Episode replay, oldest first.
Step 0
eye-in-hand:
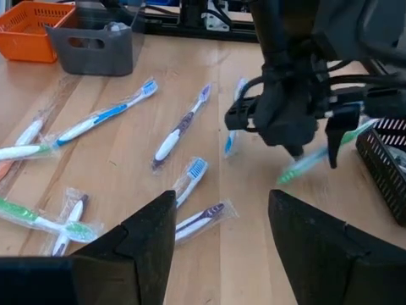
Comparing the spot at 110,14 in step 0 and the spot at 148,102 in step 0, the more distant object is the spot at 110,14 in step 0.
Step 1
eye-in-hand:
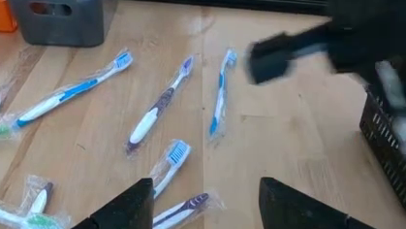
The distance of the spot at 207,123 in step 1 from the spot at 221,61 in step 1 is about 14 centimetres.
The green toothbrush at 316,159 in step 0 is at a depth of 34 centimetres.
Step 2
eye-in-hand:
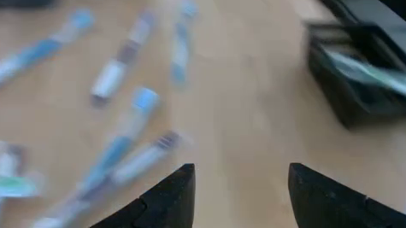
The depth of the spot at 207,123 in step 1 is 38 centimetres.
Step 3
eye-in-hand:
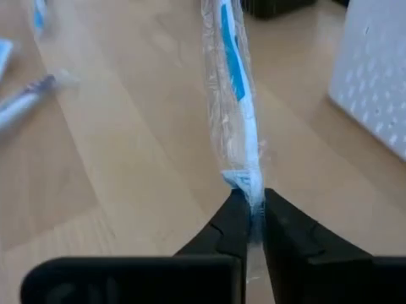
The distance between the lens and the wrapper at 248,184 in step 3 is 11 centimetres.
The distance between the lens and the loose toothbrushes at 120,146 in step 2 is 28 centimetres.
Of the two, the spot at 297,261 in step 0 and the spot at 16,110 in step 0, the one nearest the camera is the spot at 297,261 in step 0.
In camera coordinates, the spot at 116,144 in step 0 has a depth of 36 centimetres.
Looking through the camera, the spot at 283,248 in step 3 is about 7 centimetres away.
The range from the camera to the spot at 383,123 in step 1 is 34 centimetres.
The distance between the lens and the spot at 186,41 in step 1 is 52 centimetres.
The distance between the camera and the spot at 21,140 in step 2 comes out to 28 centimetres.
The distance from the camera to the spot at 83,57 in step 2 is 36 centimetres.
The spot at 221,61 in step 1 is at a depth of 48 centimetres.
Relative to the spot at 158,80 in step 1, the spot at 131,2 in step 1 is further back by 18 centimetres.
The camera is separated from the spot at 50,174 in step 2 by 25 centimetres.
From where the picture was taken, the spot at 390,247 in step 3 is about 13 centimetres away.
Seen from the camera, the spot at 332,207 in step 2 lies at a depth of 7 centimetres.
